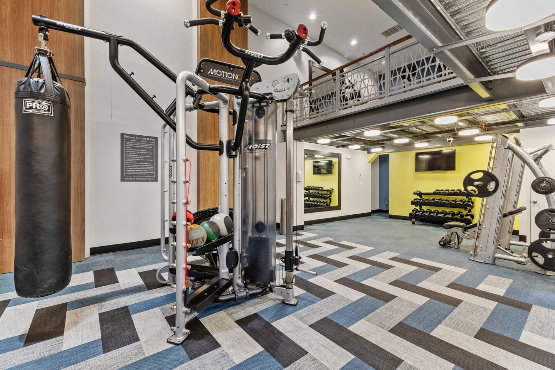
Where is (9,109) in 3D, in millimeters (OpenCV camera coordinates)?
(-3541, -995, 3123)

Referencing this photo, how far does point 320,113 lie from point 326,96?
47.7 inches

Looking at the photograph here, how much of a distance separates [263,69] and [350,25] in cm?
346

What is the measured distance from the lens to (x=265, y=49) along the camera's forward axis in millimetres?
7113

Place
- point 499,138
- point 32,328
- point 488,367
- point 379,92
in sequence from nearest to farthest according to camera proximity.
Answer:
point 488,367
point 32,328
point 499,138
point 379,92

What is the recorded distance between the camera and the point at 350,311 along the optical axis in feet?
7.44

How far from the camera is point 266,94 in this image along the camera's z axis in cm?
243

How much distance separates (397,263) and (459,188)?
5.19m

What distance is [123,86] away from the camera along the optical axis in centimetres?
428

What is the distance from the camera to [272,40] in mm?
7340

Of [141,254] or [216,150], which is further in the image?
[141,254]

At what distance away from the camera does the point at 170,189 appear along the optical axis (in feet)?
9.27

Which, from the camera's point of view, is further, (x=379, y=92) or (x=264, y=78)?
(x=264, y=78)

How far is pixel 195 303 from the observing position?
196cm

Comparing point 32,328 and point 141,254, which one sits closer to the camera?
point 32,328

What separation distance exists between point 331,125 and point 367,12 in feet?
13.9

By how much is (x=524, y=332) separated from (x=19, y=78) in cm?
621

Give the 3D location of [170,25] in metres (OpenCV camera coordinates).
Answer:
(-2.16, -3.21, 4.75)

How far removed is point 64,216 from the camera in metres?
1.77

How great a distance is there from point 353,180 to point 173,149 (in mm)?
6890

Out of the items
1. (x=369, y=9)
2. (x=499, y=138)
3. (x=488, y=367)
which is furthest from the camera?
(x=369, y=9)

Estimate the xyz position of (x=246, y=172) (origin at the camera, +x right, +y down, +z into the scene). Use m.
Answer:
(-0.34, -0.13, 2.55)

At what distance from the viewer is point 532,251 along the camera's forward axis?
3.14 metres
